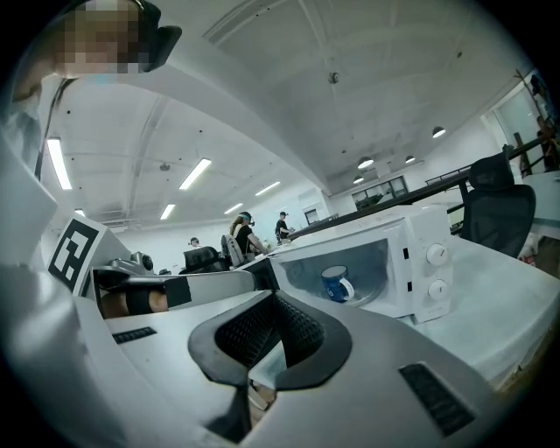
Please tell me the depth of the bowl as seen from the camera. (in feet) Can't see any bowl
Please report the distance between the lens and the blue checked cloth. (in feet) Not in frame
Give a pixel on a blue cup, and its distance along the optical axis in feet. (337, 283), 1.0 feet
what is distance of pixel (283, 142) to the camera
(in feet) 5.4 feet
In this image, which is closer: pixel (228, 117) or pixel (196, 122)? Pixel (228, 117)
